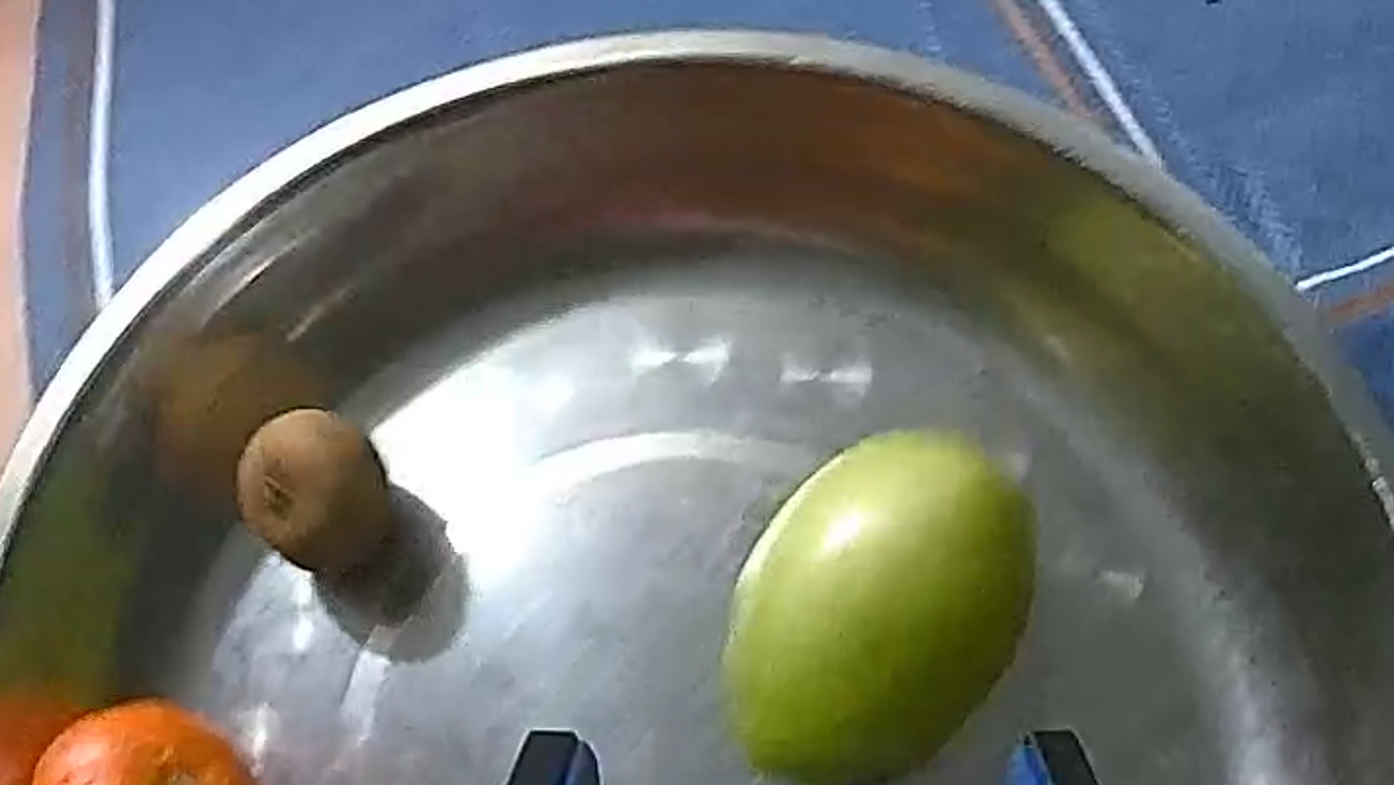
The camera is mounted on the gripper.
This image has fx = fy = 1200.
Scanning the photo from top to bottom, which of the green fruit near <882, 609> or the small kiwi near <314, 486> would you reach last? the green fruit
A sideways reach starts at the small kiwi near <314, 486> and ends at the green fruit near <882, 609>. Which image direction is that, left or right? right
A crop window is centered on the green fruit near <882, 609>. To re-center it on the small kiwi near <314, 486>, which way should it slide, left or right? left
